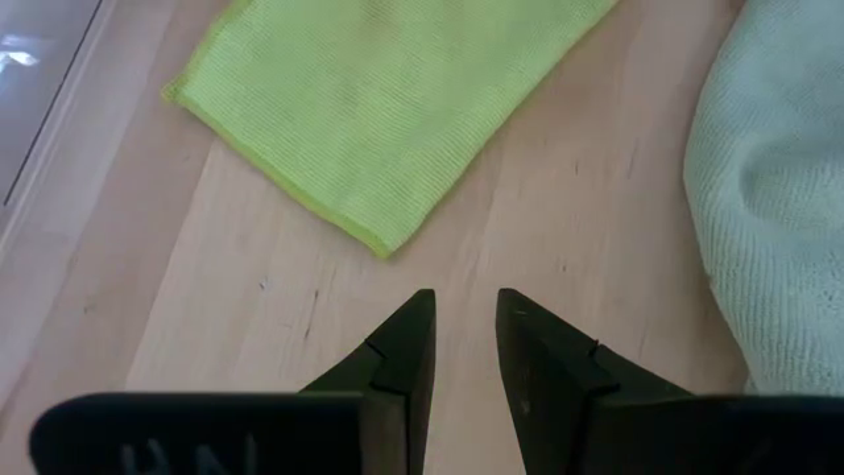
| forward distance from the jaw tips along the gripper's axis to the teal towel @ [766, 140] (inches) | 3.3 |
| fingers to the lime green towel @ [359, 91] forward along the gripper's axis (inches) | 5.0 |
| TCP lateral offset to the lime green towel @ [359, 91] (inches; count right as positive) | -1.7 |
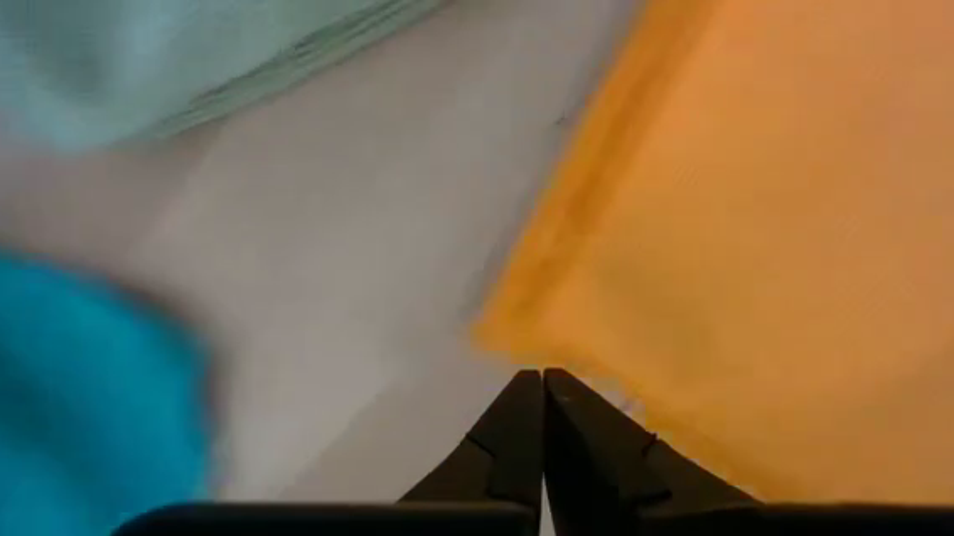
| forward distance from the jaw tips along the gripper's axis to the teal towel @ [219, 56] (inches) | 3.2 |
| fingers to the cloth @ [76, 435] forward along the gripper's axis (inches) | 2.9 |
| TCP lateral offset to the teal towel @ [219, 56] (inches; use signs: + is right) | -3.6 |
